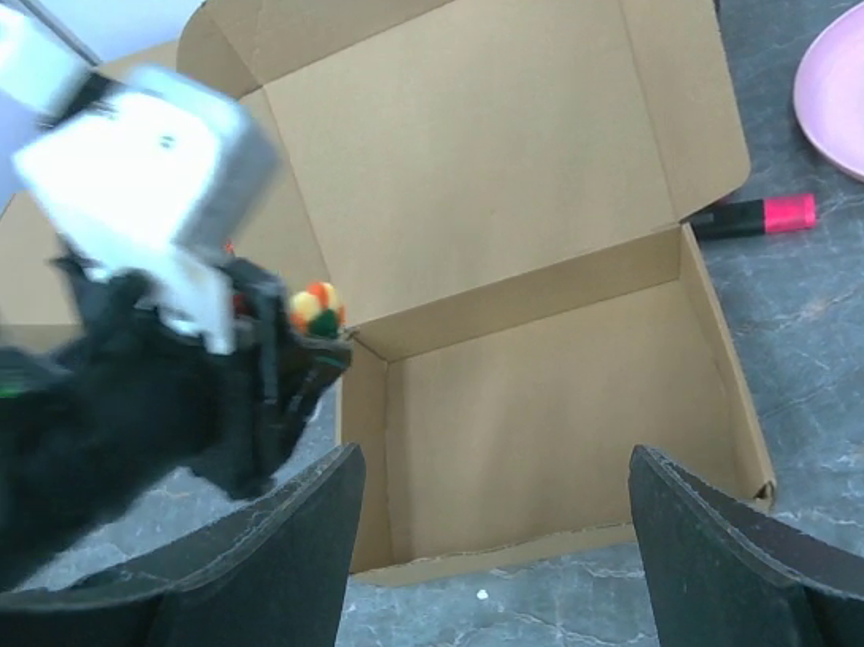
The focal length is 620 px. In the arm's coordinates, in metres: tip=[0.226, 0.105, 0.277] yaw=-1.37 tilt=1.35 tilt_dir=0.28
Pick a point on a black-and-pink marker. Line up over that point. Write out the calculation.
Black-and-pink marker: pixel (782, 213)
Where the gripper would land: (651, 596)
Offset right in the picture ≈ 0.121 m
Offset up in the picture ≈ 0.245 m
Picture right, in the arm's axes = (cos(yaw), sin(yaw)) = (cos(-1.37), sin(-1.37)) = (0.199, -0.980)
Picture up, in the arm's axes = (-sin(yaw), cos(yaw)) = (0.980, 0.199)
Move = offset right × picture right + offset up × picture up = 0.121 × (0.199, -0.980) + 0.245 × (0.980, 0.199) = (0.264, -0.070) m
Target = tip + move = (0.226, 0.105) + (0.264, -0.070) = (0.490, 0.035) m
Distance to move = √(0.264² + (-0.070)²) = 0.273 m
Already lined up (within 0.02 m)? 0.273 ≥ 0.02, so no
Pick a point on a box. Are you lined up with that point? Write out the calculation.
Box: pixel (503, 153)
Where the gripper would land: (651, 596)
Offset right in the picture ≈ -0.051 m
Offset up in the picture ≈ 0.271 m
Picture right, in the arm's axes = (cos(yaw), sin(yaw)) = (cos(-1.37), sin(-1.37)) = (0.199, -0.980)
Picture up, in the arm's axes = (-sin(yaw), cos(yaw)) = (0.980, 0.199)
Move = offset right × picture right + offset up × picture up = -0.051 × (0.199, -0.980) + 0.271 × (0.980, 0.199) = (0.255, 0.104) m
Target = tip + move = (0.226, 0.105) + (0.255, 0.104) = (0.481, 0.209) m
Distance to move = √(0.255² + 0.104²) = 0.275 m
Lined up (within 0.02 m)? 0.275 ≥ 0.02, so no
